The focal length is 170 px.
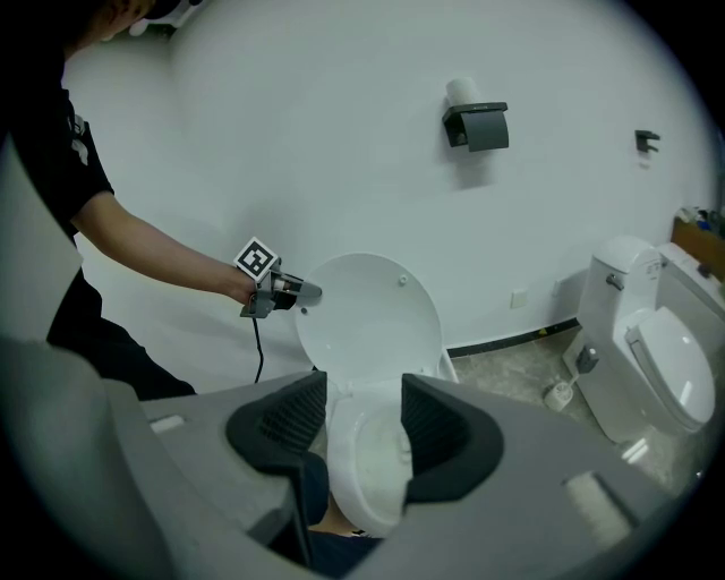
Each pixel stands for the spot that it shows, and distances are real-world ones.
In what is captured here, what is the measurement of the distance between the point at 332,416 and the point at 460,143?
3.079ft

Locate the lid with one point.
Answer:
[369,309]

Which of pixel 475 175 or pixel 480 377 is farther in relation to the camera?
pixel 480 377

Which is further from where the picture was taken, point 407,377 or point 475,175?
point 475,175

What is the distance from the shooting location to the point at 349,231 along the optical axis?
0.64 m

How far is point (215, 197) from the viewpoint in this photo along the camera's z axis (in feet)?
2.09

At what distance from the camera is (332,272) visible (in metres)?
0.38

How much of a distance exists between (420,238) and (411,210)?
0.11 meters

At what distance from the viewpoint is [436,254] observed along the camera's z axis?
62.4cm

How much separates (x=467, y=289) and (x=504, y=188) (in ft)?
1.39

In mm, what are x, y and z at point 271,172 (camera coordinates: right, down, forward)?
(-357, -456, 551)

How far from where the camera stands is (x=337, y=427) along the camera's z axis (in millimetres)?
417

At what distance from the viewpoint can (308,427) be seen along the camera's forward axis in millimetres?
89

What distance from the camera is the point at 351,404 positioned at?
45.6 cm

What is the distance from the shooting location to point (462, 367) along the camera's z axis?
847 millimetres

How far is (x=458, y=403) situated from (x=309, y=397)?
0.08 m

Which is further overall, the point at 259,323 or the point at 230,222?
the point at 259,323

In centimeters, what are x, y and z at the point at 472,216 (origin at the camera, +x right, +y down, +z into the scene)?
(39.4, -25.6, 52.4)
